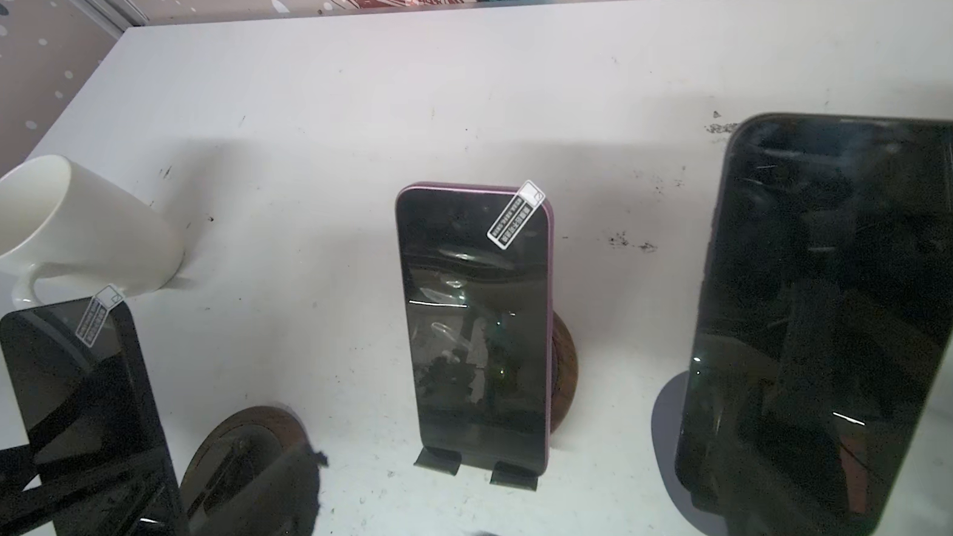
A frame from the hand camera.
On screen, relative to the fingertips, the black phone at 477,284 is higher.
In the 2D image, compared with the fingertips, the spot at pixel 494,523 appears lower.
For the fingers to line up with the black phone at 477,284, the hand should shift 2 centimeters left.
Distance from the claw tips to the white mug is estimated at 36 centimeters.
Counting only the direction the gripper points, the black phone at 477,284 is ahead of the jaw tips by 9 centimeters.
